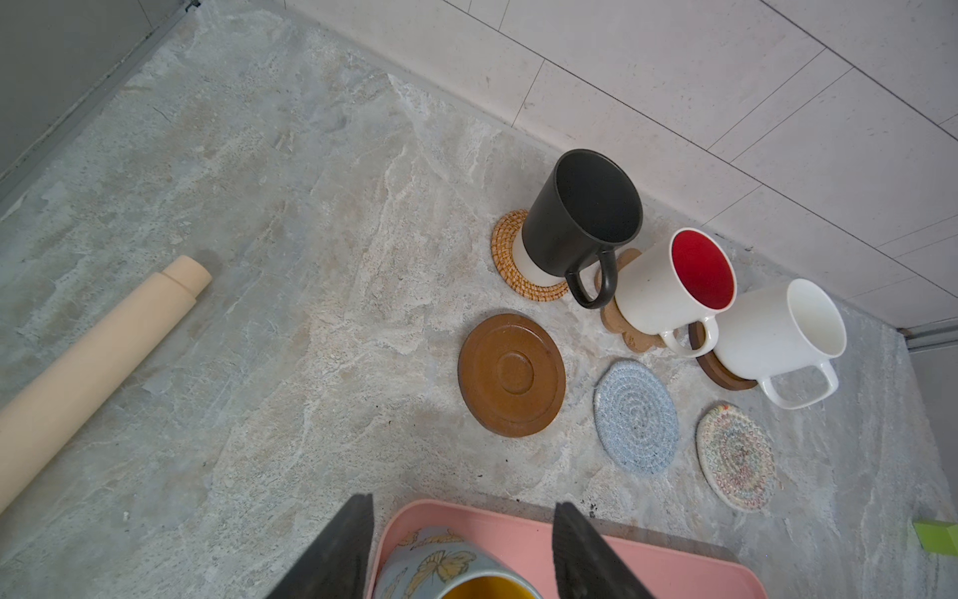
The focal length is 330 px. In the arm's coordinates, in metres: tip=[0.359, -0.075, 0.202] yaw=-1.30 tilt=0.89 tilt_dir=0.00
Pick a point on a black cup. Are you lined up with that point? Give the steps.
Black cup: at (574, 194)
Going straight down, the gripper lands at: (382, 482)
Gap right in the image ≈ 0.154 m
Gap up in the image ≈ 0.237 m
Image right, in the arm's axes = (cos(yaw), sin(yaw)) = (cos(-1.30), sin(-1.30)) = (0.267, -0.964)
Image up, in the arm's axes = (-sin(yaw), cos(yaw)) = (0.964, 0.267)
Move = gap right · image right + gap up · image up = 0.154 · (0.267, -0.964) + 0.237 · (0.964, 0.267) = (0.270, -0.085) m
Target = tip + move = (0.359, -0.075) + (0.270, -0.085) = (0.629, -0.160) m
Length of the move = √(0.270² + (-0.085)²) = 0.283 m
Lined up (within 0.02 m)? 0.283 ≥ 0.02, so no
